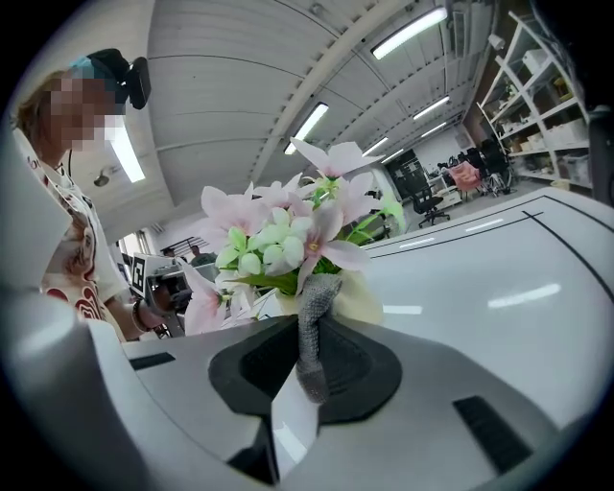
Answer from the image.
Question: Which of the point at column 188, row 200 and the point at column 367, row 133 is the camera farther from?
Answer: the point at column 367, row 133

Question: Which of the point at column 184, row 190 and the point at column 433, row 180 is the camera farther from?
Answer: the point at column 433, row 180

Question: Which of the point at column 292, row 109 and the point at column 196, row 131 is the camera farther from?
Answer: the point at column 292, row 109

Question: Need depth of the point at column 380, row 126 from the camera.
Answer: 11.1 feet

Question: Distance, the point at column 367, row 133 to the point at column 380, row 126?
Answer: 1.5 feet

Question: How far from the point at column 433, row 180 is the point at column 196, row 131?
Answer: 20.7 feet

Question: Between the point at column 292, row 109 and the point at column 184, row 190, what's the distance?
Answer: 8.4 feet

